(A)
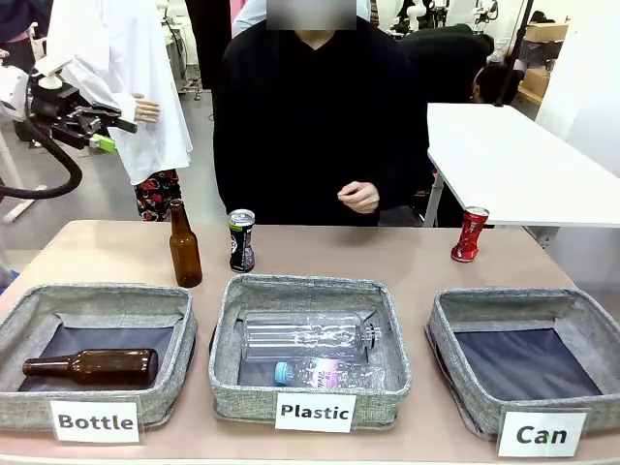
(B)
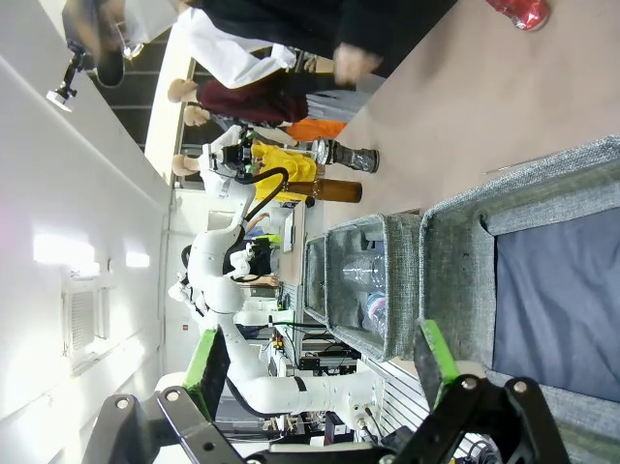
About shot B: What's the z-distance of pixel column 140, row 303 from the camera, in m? 4.25
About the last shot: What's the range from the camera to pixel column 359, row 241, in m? 0.75
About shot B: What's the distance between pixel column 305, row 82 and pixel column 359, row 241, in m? 1.51
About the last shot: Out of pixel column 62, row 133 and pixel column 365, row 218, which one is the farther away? pixel column 62, row 133
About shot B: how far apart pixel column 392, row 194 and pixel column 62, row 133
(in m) 2.59
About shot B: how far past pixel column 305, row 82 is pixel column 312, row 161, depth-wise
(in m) 0.92
